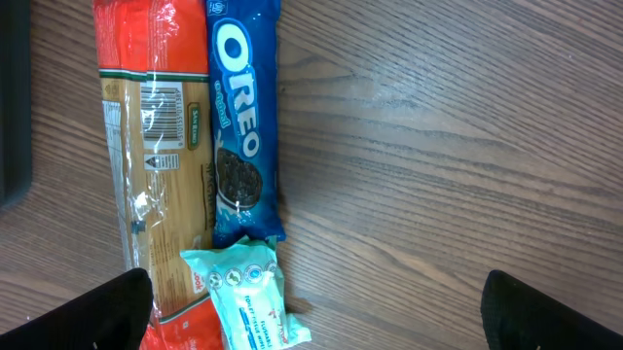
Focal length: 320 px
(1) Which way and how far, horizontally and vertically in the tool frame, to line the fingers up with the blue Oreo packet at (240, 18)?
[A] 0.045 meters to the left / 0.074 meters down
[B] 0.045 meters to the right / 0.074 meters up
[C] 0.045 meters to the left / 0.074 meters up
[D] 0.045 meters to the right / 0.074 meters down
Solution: [C] 0.045 meters to the left / 0.074 meters up
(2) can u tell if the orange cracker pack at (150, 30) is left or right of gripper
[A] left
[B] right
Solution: [A] left
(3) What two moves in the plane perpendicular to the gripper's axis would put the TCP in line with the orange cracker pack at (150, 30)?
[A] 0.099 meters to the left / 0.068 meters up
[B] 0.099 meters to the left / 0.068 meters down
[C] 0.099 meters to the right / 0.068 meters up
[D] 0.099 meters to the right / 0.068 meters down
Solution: [A] 0.099 meters to the left / 0.068 meters up
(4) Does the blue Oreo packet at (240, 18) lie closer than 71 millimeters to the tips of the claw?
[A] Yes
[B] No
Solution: [B] No
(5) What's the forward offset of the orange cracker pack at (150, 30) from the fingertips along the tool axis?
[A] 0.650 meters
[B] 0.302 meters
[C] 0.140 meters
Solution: [C] 0.140 meters
